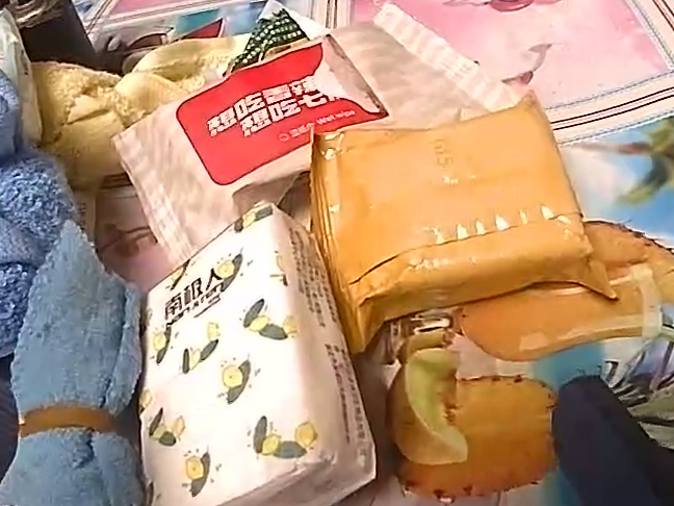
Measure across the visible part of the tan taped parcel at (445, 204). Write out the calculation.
Real span ~ 4.9 cm
Edge pixels: (427, 127), (469, 301)
Span in the image = sqrt((469 - 427)**2 + (301 - 127)**2) = 179 px
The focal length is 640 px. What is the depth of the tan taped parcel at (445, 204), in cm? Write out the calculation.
Depth = focal length * real span / span in the image = 640 * 4.9 / 179 = 17.5 cm
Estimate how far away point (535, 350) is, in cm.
15.8
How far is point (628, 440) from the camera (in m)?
0.08
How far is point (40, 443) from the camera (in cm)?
13.8
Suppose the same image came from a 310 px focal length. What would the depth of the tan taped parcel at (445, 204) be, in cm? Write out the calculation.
Depth = focal length * real span / span in the image = 310 * 4.9 / 179 = 8.5 cm
